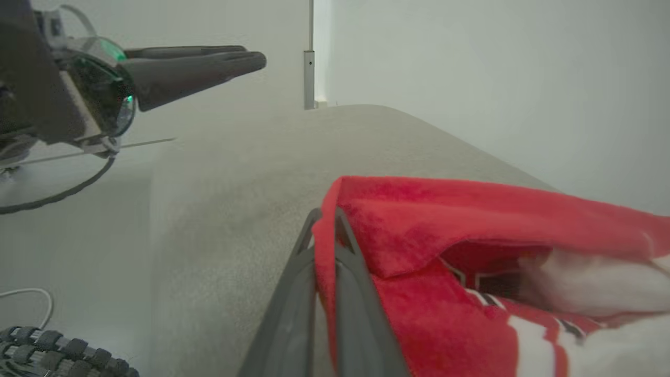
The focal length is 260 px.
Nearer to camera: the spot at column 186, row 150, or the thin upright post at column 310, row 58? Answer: the spot at column 186, row 150
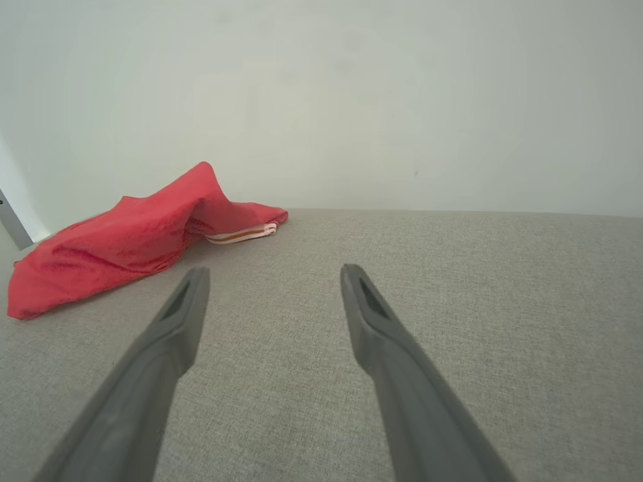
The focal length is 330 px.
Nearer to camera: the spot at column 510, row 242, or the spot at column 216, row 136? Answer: the spot at column 510, row 242
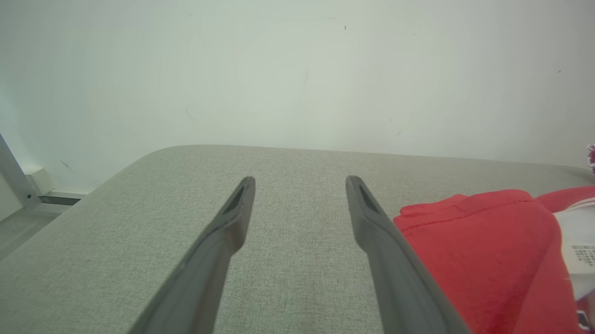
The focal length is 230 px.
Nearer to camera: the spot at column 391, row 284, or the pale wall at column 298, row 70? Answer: the spot at column 391, row 284
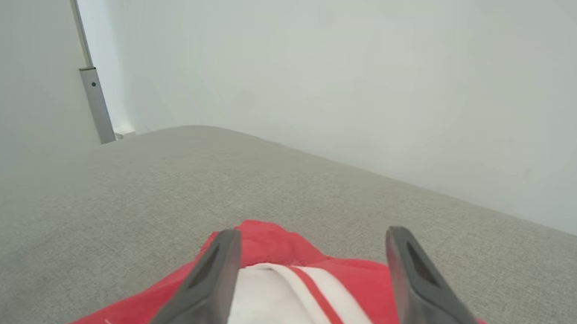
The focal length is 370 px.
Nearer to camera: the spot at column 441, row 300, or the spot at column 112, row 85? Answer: the spot at column 441, row 300
